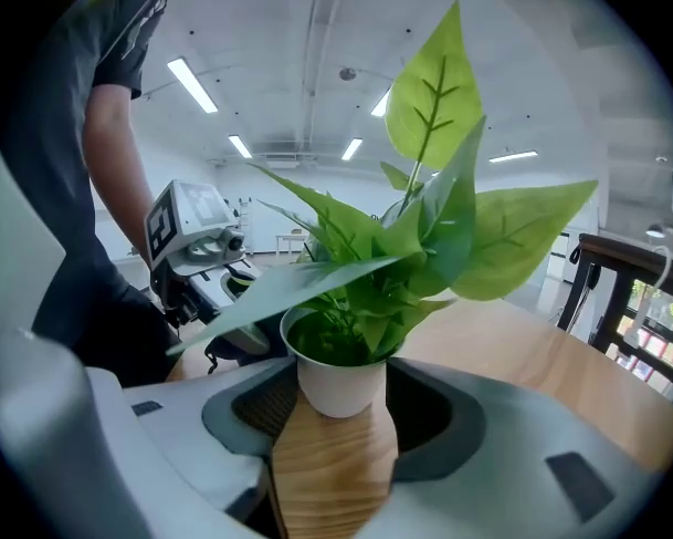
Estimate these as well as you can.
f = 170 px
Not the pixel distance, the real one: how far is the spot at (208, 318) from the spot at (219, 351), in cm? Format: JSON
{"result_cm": 4.5}

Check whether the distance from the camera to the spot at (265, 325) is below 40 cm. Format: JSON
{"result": true}

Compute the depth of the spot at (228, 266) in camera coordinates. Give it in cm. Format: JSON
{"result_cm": 17.7}

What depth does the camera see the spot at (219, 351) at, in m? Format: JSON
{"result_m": 0.146}

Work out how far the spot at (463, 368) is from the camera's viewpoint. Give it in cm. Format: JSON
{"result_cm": 18.2}

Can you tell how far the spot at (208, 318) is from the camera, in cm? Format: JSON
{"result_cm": 13.0}

